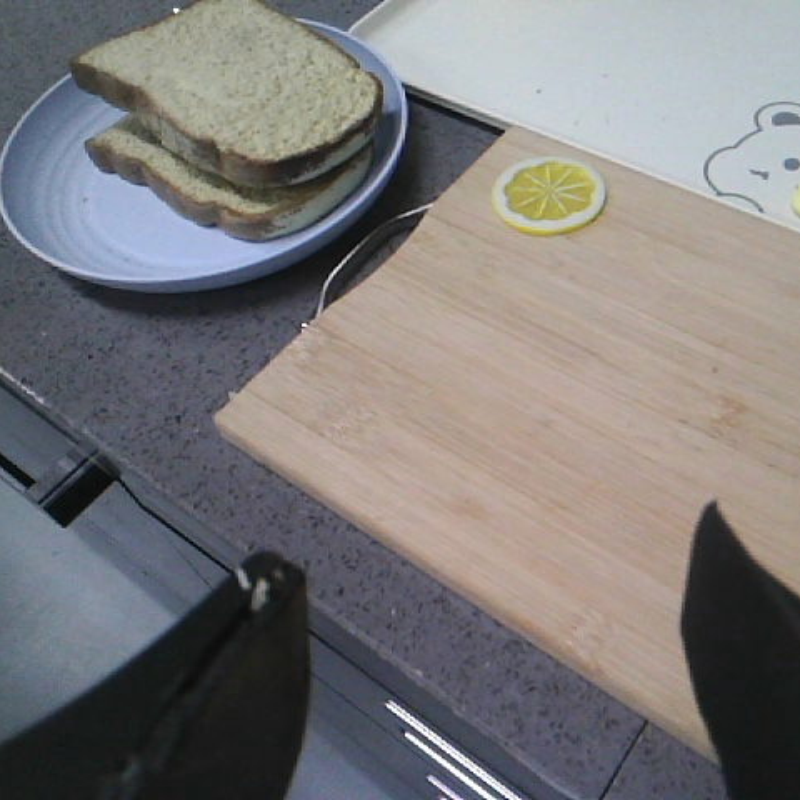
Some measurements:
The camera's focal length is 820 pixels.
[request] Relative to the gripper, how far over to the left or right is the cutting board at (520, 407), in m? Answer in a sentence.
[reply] The sideways correction needed to align the end effector with the cutting board at (520, 407) is 0.016 m to the right.
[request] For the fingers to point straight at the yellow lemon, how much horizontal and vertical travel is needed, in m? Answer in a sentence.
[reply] For the TCP to aim directly at the yellow lemon, the required in-plane correction is 0.033 m to the right and 0.012 m up.
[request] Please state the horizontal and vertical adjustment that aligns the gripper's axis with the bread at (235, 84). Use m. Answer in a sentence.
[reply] Aiming the tool tip at the bread at (235, 84) without moving forward requires 0.130 m to the left and 0.065 m up.
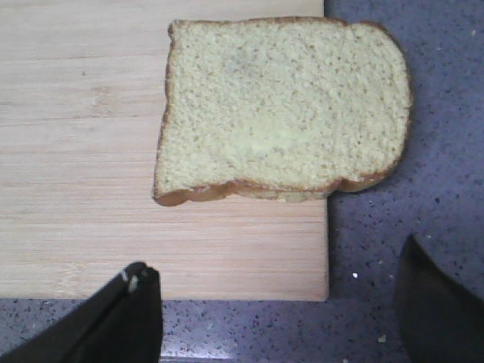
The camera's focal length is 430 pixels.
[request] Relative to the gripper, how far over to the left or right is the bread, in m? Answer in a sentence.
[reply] The sideways correction needed to align the end effector with the bread is 0.008 m to the right.
